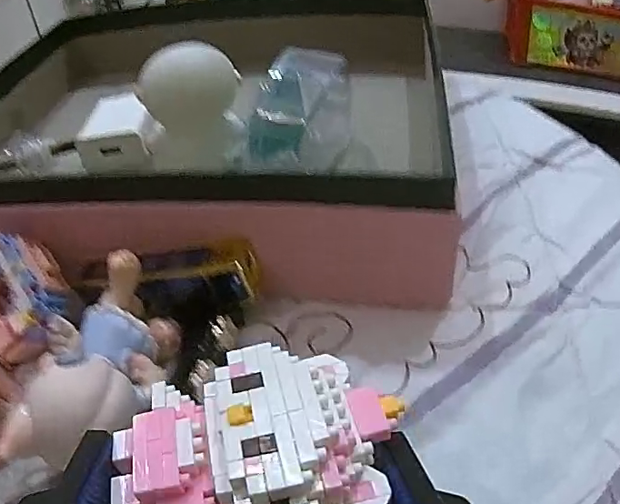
Operator: From where this photo was taken, how far away is the pink-and-white brick toy at x=252, y=455?
(A) 9.4 cm
(B) 4.9 cm
Robot: A
Operator: From where this photo was taken, how far away is the pink storage box at x=180, y=236?
(A) 10.9 cm
(B) 21.1 cm
Robot: B
Operator: From where this photo was taken, how far away is the point at x=274, y=315?
(A) 80.3 cm
(B) 11.6 cm
(C) 22.1 cm
(D) 42.1 cm
Robot: C
Operator: From where this photo was taken, how far away is the point at x=131, y=451?
(A) 7.2 cm
(B) 10.1 cm
(C) 14.3 cm
Robot: B
Operator: From where this photo was taken, how far away is the point at x=309, y=398?
(A) 17.0 cm
(B) 10.2 cm
(C) 28.2 cm
Robot: B
Operator: From where this photo was taken, how far away is the point at x=474, y=145?
(A) 30.0 cm
(B) 44.4 cm
Robot: A
